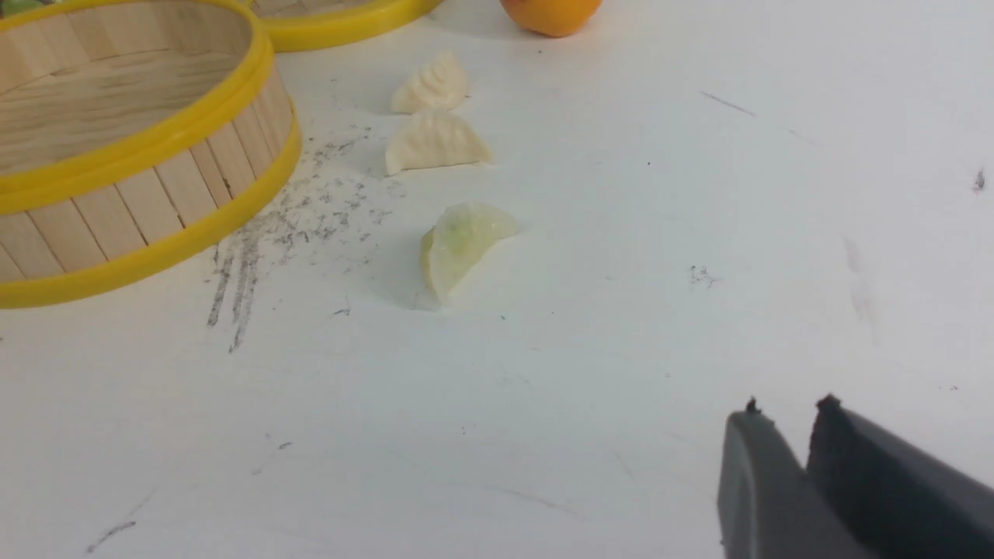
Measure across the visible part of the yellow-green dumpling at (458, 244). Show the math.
True size ≈ 4.7 cm
Edges: (424, 279), (495, 207)
Apparent size = √((495 − 424)² + (279 − 207)²) = 101 px
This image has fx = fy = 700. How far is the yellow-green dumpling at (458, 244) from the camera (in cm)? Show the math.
Depth = focal length × true size / apparent size = 700 × 4.7 / 101 = 32.6 cm
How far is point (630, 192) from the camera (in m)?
0.353
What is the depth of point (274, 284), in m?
0.334
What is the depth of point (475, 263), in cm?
32.6
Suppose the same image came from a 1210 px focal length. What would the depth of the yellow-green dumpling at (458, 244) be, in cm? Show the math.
Depth = focal length × true size / apparent size = 1210 × 4.7 / 101 = 56.3 cm
